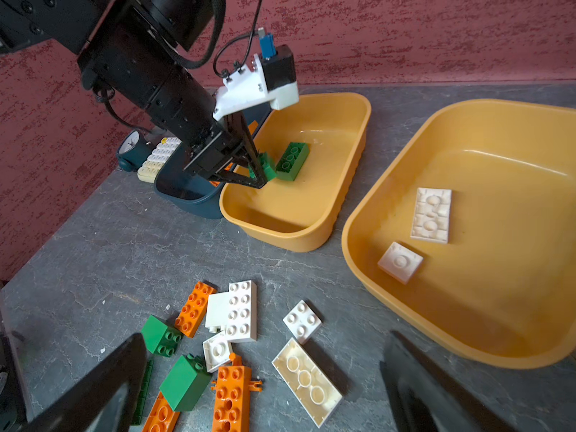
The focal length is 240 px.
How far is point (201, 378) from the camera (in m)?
0.268
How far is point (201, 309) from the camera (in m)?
0.327
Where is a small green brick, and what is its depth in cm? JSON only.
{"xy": [297, 152], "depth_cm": 40.0}
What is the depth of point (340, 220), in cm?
33.1
